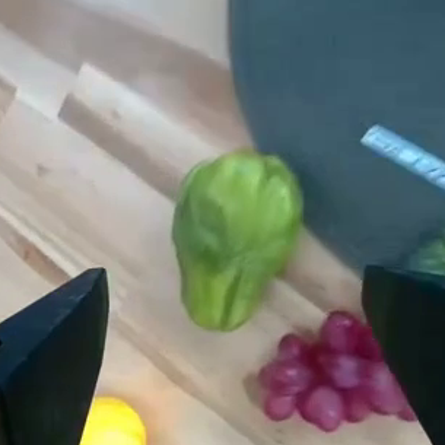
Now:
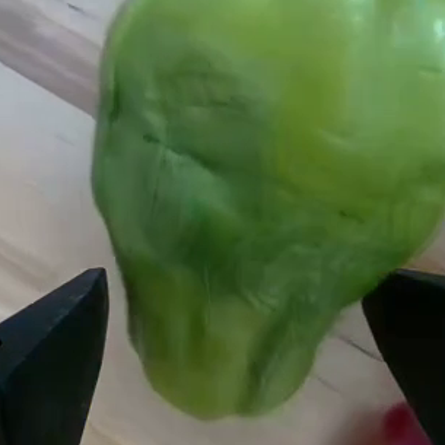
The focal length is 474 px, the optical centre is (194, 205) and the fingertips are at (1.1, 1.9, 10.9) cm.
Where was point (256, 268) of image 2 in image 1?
[225, 264]
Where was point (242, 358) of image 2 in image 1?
[222, 299]
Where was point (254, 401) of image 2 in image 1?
[228, 323]
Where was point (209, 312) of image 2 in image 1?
[210, 280]
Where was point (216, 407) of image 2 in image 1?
[212, 325]
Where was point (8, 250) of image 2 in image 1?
[120, 254]
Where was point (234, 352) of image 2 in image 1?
[219, 297]
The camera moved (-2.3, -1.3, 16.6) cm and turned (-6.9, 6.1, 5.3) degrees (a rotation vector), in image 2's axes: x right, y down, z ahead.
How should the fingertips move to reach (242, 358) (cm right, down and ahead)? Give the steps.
Match in image 1: (222, 299)
Lens distortion: small
Without the rotation = (222, 299) rotated by (6.9, -6.1, -5.3) degrees = (177, 240)
Parallax in y = 240 − 358 = -118 px
Pixels from centre = 240 − 205 = 35 px
Depth = (focal length × move down − pixels from centre × move ahead) ÷ parallax = (474 × (-1.3) − 35 × 16.6) ÷ (-118) = (-616.2 − 581) ÷ (-118) = -1197.2 ÷ (-118) = 10.1 cm
Right of the camera = (x − centre x) × depth ÷ focal length = (242 − 194) × 10.1 ÷ 474 = 1.0 cm
Down from the camera = (y − centre y) × depth ÷ focal length = (358 − 205) × 10.1 ÷ 474 = 3.3 cm
From the fingertips = (right, down, depth) − fingertips = (1.0, 3.3, 10.1) − (1.1, 1.9, 10.9) = (-0.1, 1.4, -0.8) cm
Between the fingers? maybe
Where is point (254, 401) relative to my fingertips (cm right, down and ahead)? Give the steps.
Match in image 1: (228, 323)
Lens distortion: small
Without the rotation = (228, 323) rotated by (6.9, -6.1, -5.3) degrees = (185, 262)
Parallax in y = 262 − 401 = -139 px
Pixels from centre = 262 − 205 = 57 px
Depth = (focal length × move down − pixels from centre × move ahead) ÷ parallax = (474 × (-1.3) − 57 × 16.6) ÷ (-139) = (-616.2 − 946.2) ÷ (-139) = -1562.4 ÷ (-139) = 11.2 cm
Right of the camera = (x − centre x) × depth ÷ focal length = (254 − 194) × 11.2 ÷ 474 = 1.4 cm
Down from the camera = (y − centre y) × depth ÷ focal length = (401 − 205) × 11.2 ÷ 474 = 4.6 cm
From the fingertips = (right, down, depth) − fingertips = (1.4, 4.6, 11.2) − (1.1, 1.9, 10.9) = (0.3, 2.7, 0.3) cm
Between the fingers? no
